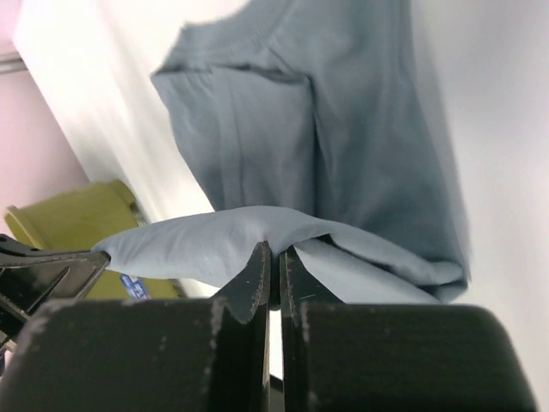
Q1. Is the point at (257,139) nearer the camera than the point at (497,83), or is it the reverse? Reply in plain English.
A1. Measured from the camera, the closer of the point at (257,139) and the point at (497,83) is the point at (497,83).

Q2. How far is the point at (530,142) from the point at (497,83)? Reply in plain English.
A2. The distance separating the point at (530,142) and the point at (497,83) is roughly 4.0 centimeters.

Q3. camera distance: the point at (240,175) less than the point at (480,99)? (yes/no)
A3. no

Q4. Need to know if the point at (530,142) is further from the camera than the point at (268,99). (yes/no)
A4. no

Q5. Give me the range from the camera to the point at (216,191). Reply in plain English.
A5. The camera sees the point at (216,191) at a depth of 37.2 centimeters.

